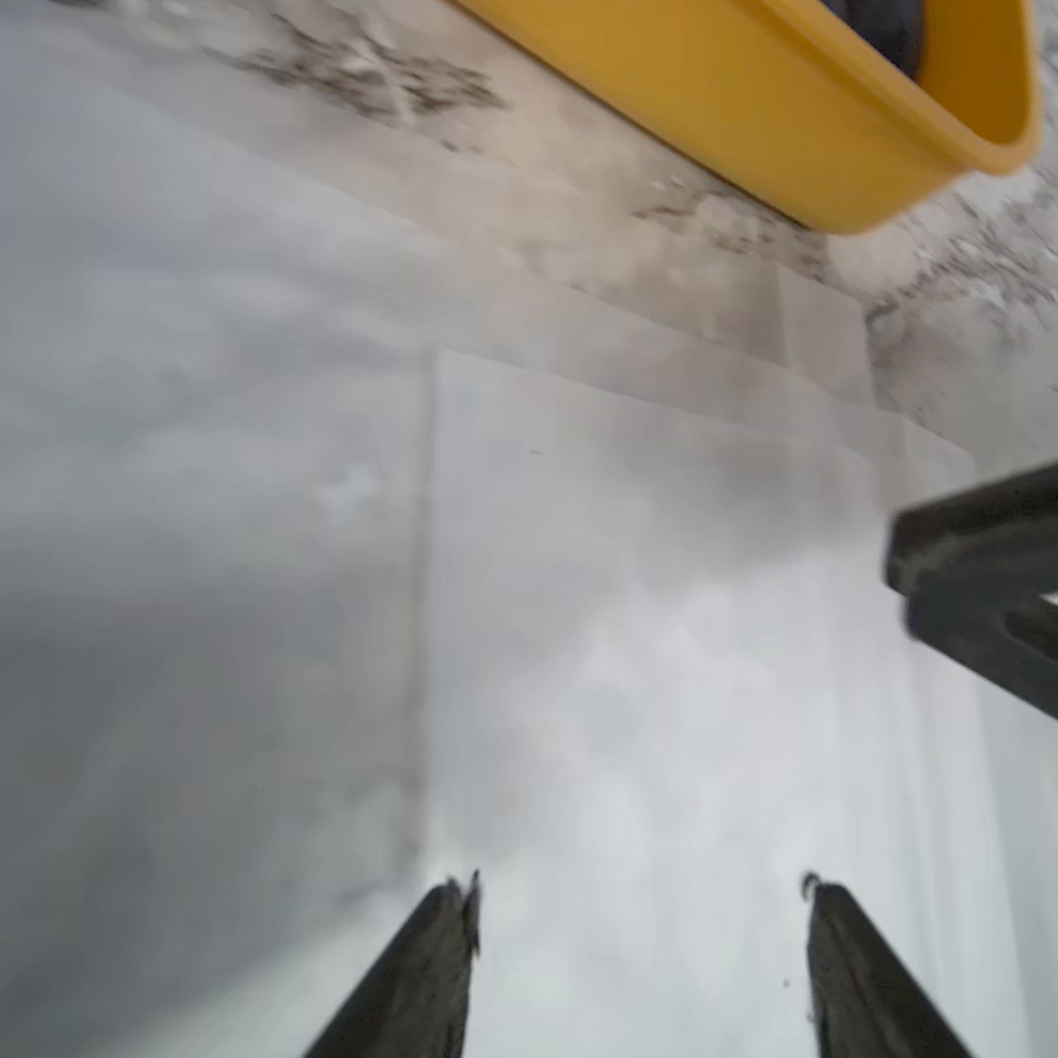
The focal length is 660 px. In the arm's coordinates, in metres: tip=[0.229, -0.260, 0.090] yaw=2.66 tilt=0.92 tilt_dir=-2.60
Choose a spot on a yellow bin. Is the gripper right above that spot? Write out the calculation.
Yellow bin: pixel (674, 22)
Where the gripper would land: (449, 844)
Gap right in the picture ≈ 0.031 m
Gap up in the picture ≈ 0.200 m
Picture right, in the arm's axes = (cos(yaw), sin(yaw)) = (cos(2.66), sin(2.66)) = (-0.886, 0.463)
Picture up, in the arm's axes = (-sin(yaw), cos(yaw)) = (-0.463, -0.886)
Move = gap right * picture right + gap up * picture up = 0.031 * (-0.886, 0.463) + 0.200 * (-0.463, -0.886) = (-0.120, -0.163) m
Goal = tip + move = (0.229, -0.260) + (-0.120, -0.163) = (0.109, -0.423) m
Length of the move = sqrt((-0.120)^2 + (-0.163)^2) = 0.202 m
Lined up (within 0.02 m)? 0.202 >= 0.02, so no
